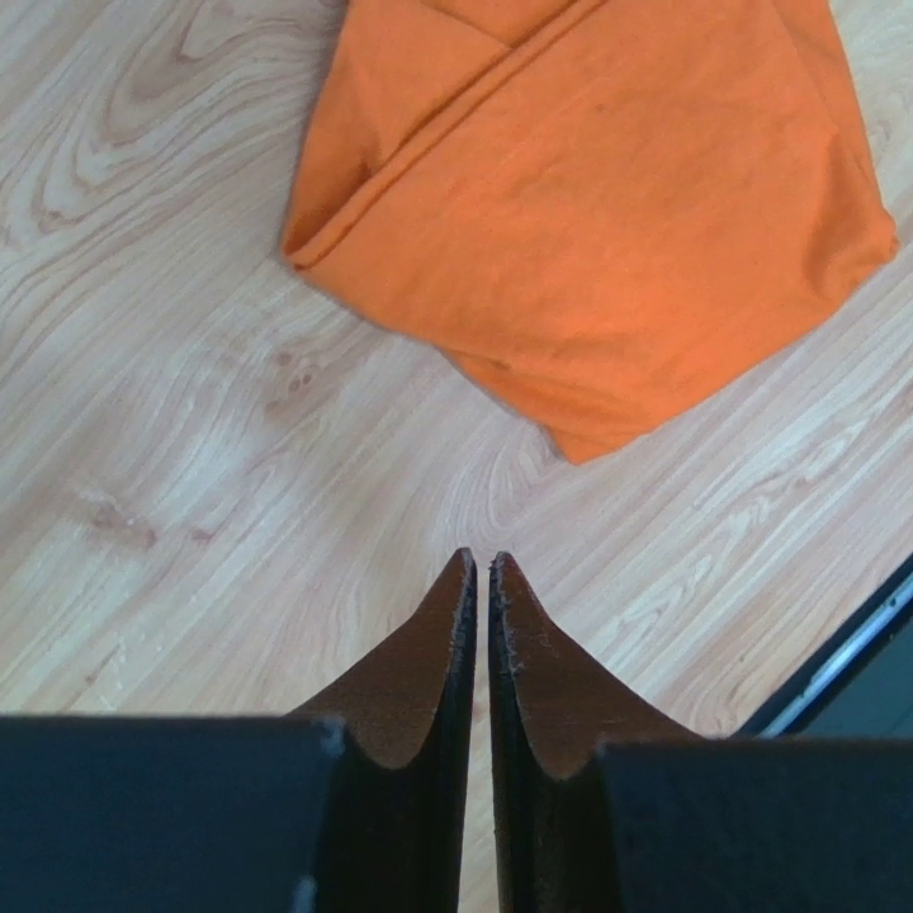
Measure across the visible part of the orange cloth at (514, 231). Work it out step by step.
Actual span ~ 24.3 cm
Opposite edges: (285, 231), (894, 231)
Span in pixels = 894 - 285 = 609 px
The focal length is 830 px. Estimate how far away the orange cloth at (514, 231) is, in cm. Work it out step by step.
Depth = focal length * actual span / span in pixels = 830 * 24.3 / 609 = 33.1 cm
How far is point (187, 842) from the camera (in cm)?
3.0
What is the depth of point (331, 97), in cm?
28.9
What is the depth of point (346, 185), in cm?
29.9
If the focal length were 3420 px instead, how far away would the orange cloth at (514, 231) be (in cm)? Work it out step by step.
Depth = focal length * actual span / span in pixels = 3420 * 24.3 / 609 = 136.5 cm
